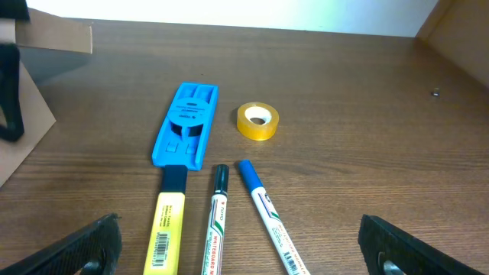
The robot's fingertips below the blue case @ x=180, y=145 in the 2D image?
Yes.
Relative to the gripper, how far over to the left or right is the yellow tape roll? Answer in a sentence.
Seen from the wrist camera, the yellow tape roll is offset from the fingertips by 14 millimetres to the right.
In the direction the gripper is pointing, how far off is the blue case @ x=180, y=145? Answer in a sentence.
In the gripper's forward direction, the gap from the tips to the blue case measures 185 millimetres.
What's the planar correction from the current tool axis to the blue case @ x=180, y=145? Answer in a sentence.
In the gripper's frame, pointing the fingers straight at the blue case @ x=180, y=145 calls for a shift of 73 millimetres to the left and 58 millimetres down.
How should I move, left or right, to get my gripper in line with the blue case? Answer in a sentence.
Horizontally, the blue case is offset from the gripper to the left.
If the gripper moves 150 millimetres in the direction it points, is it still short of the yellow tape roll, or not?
Yes.
